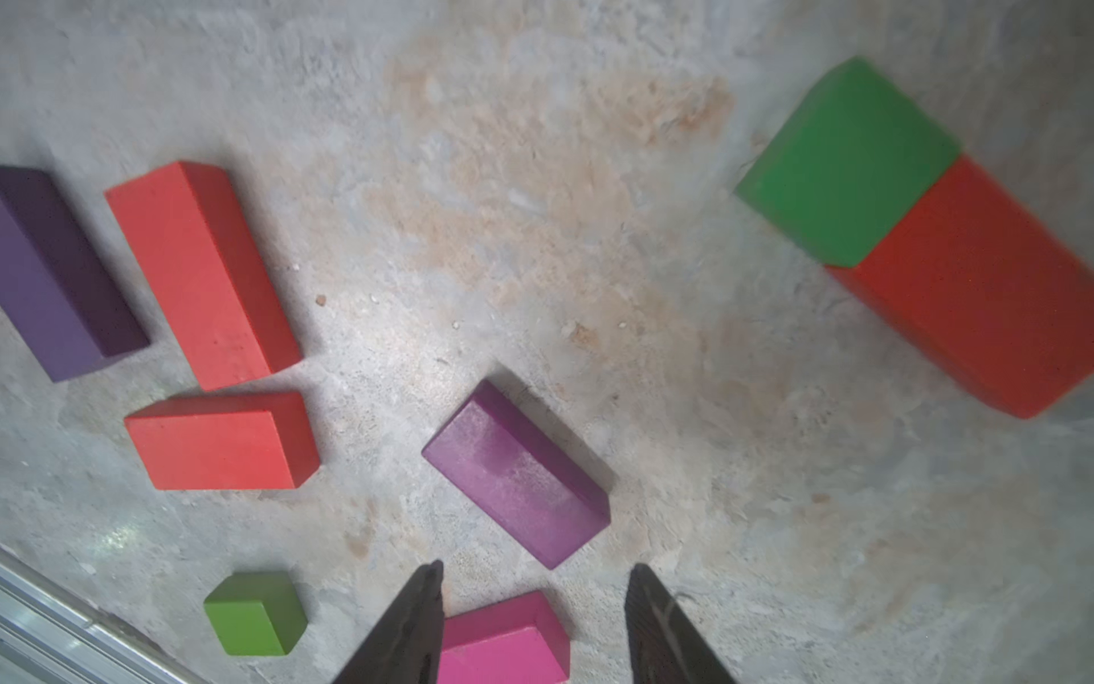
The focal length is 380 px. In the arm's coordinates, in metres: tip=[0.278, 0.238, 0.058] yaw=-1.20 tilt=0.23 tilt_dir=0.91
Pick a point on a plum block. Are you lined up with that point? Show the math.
Plum block: at (514, 474)
Going straight down, the gripper lands at: (546, 497)
Offset right in the picture ≈ -0.011 m
Offset up in the picture ≈ 0.007 m
Picture right, in the arm's axes = (cos(yaw), sin(yaw)) = (cos(-1.20), sin(-1.20)) = (0.362, -0.932)
Picture up, in the arm's axes = (-sin(yaw), cos(yaw)) = (0.932, 0.362)
Move = offset right × picture right + offset up × picture up = -0.011 × (0.362, -0.932) + 0.007 × (0.932, 0.362) = (0.003, 0.013) m
Goal = tip + move = (0.278, 0.238) + (0.003, 0.013) = (0.281, 0.251) m
Length of the move = √(0.003² + 0.013²) = 0.013 m
Lined up (within 0.02 m)? 0.013 < 0.02, so yes
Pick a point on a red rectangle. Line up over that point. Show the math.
Red rectangle: at (975, 283)
Going straight down, the gripper lands at: (546, 497)
Offset right in the picture ≈ 0.102 m
Offset up in the picture ≈ 0.067 m
Picture right, in the arm's axes = (cos(yaw), sin(yaw)) = (cos(-1.20), sin(-1.20)) = (0.362, -0.932)
Picture up, in the arm's axes = (-sin(yaw), cos(yaw)) = (0.932, 0.362)
Move = offset right × picture right + offset up × picture up = 0.102 × (0.362, -0.932) + 0.067 × (0.932, 0.362) = (0.099, -0.071) m
Goal = tip + move = (0.278, 0.238) + (0.099, -0.071) = (0.377, 0.167) m
Length of the move = √(0.099² + (-0.071)²) = 0.122 m
Lined up before the move (within 0.02 m)? 0.122 ≥ 0.02, so no
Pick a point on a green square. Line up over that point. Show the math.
Green square: at (853, 161)
Going straight down, the gripper lands at: (546, 497)
Offset right in the picture ≈ 0.069 m
Offset up in the picture ≈ 0.091 m
Picture right, in the arm's axes = (cos(yaw), sin(yaw)) = (cos(-1.20), sin(-1.20)) = (0.362, -0.932)
Picture up, in the arm's axes = (-sin(yaw), cos(yaw)) = (0.932, 0.362)
Move = offset right × picture right + offset up × picture up = 0.069 × (0.362, -0.932) + 0.091 × (0.932, 0.362) = (0.110, -0.031) m
Goal = tip + move = (0.278, 0.238) + (0.110, -0.031) = (0.388, 0.207) m
Length of the move = √(0.110² + (-0.031)²) = 0.114 m
Lined up before the move (within 0.02 m)? 0.114 ≥ 0.02, so no
